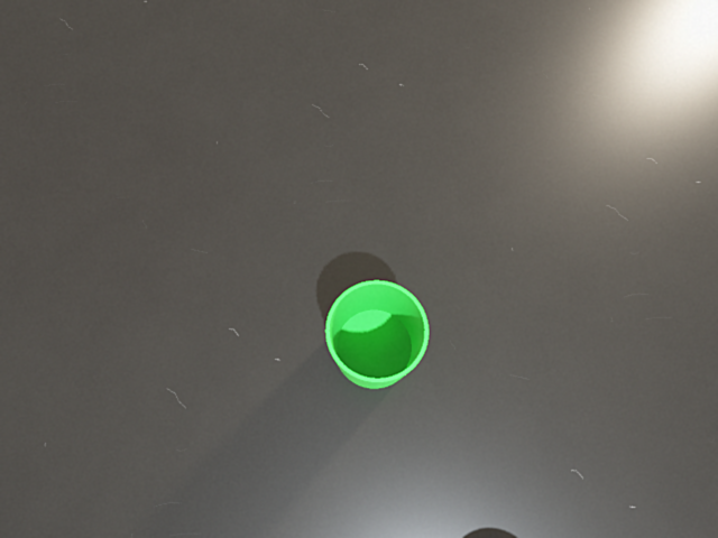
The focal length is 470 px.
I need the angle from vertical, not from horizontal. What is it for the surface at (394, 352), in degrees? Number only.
90
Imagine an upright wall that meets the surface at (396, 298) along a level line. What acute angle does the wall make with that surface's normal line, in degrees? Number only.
89
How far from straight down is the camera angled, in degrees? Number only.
18
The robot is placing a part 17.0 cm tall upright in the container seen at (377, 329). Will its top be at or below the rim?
No.
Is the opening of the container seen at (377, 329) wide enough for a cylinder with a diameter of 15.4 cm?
No.
